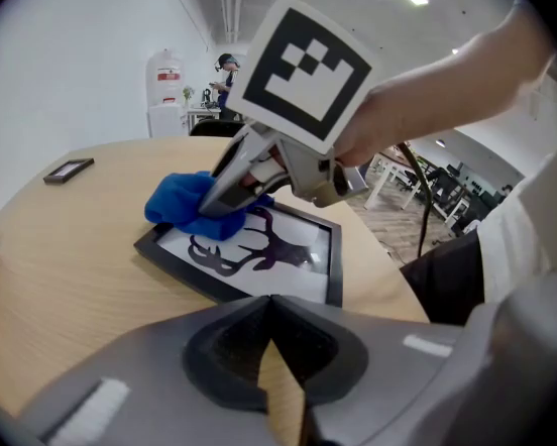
> From this vantage point, how far off is the spot at (292, 256)? Roughly is fine.
16cm
> Along the viewing direction, how far away is the spot at (281, 361)? Roughly is fine.
9cm
> How distant is the spot at (281, 361) from the spot at (201, 182)? Roughly is fine.
18cm
> At what distance from the camera does the spot at (260, 146) appear? Roughly is fine.
10cm
> What's the difference between how far the spot at (201, 182) is and how far the spot at (179, 313) is from the camera? Roughly is fine.
5cm
